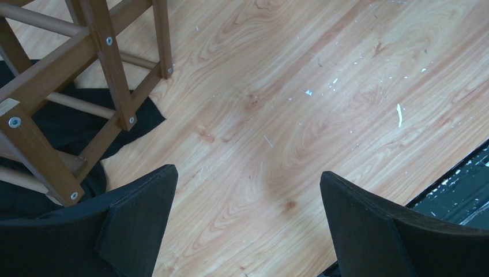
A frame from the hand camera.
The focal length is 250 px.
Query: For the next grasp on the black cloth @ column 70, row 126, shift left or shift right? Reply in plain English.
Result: Pretty sure it's left.
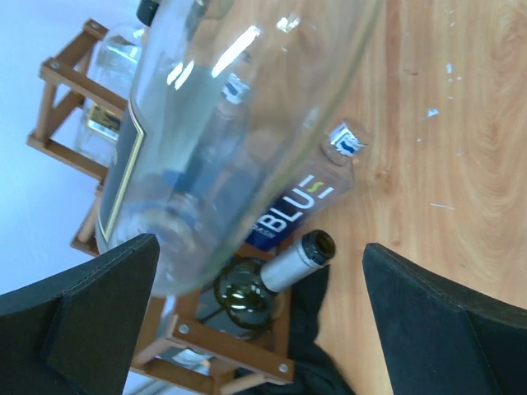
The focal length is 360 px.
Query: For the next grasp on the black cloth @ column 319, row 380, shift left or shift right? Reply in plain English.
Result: Pretty sure it's right.
